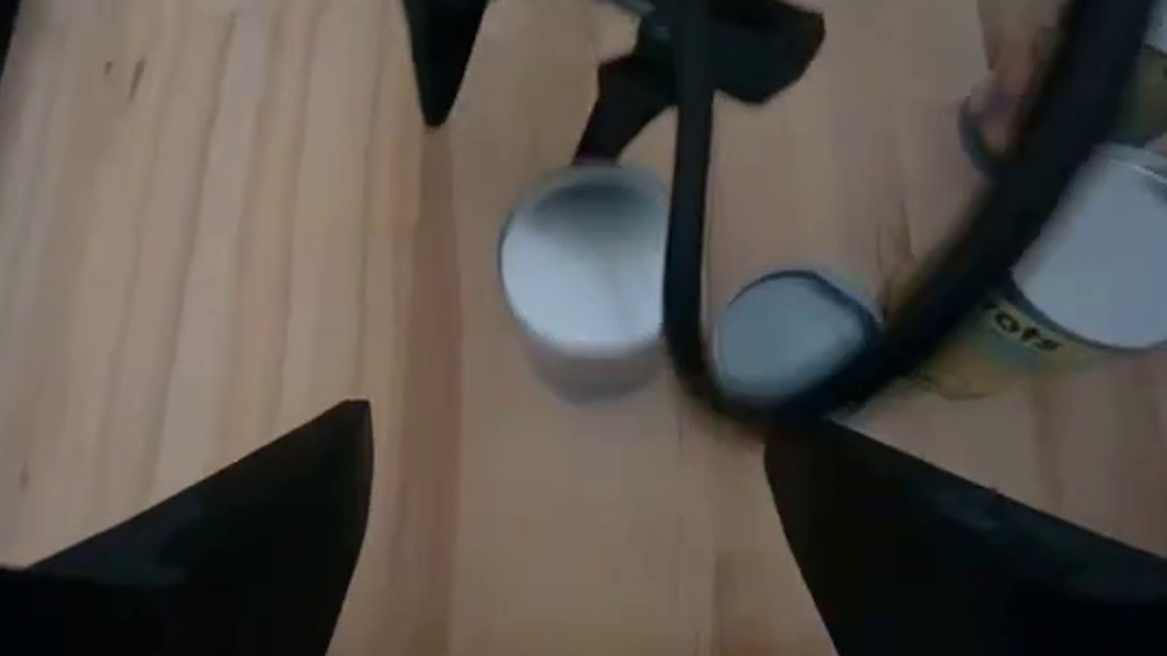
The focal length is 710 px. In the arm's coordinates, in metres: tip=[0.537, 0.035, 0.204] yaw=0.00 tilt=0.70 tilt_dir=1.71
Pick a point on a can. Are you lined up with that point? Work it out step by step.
Can: pixel (1107, 299)
Where the gripper would land if lowered straight down: (604, 527)
Error right in the image ≈ 0.158 m
Error up in the image ≈ 0.059 m
Image right, in the arm's axes = (cos(yaw), sin(yaw)) = (cos(0.00), sin(0.00)) = (1.000, 0.000)
Image up, in the arm's axes = (-sin(yaw), cos(yaw)) = (0.000, 1.000)
Move = error right × image right + error up × image up = 0.158 × (1.000, 0.000) + 0.059 × (0.000, 1.000) = (0.158, 0.059) m
Goal = tip + move = (0.537, 0.035) + (0.158, 0.059) = (0.695, 0.094) m
Length of the move = √(0.158² + 0.059²) = 0.169 m
Lined up (within 0.02 m)? 0.169 ≥ 0.02, so no
